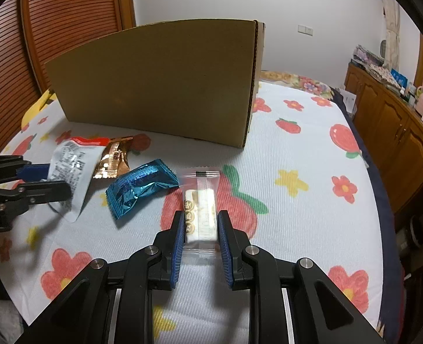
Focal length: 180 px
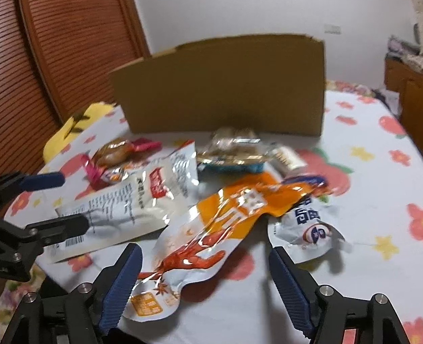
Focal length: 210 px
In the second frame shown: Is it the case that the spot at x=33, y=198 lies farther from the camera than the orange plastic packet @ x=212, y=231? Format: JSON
{"answer": true}
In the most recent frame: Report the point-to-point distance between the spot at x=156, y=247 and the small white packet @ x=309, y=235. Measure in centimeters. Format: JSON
{"answer_cm": 10.8}
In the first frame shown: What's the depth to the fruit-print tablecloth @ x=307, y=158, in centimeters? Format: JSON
{"answer_cm": 17.4}
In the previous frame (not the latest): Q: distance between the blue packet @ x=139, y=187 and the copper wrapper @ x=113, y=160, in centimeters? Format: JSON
{"answer_cm": 4.4}
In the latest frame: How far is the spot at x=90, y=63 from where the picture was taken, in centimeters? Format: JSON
{"answer_cm": 82.5}
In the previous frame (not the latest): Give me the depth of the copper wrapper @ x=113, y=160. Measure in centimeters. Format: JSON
{"answer_cm": 14.6}
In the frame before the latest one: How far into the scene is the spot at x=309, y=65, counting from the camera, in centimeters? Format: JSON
{"answer_cm": 152.2}
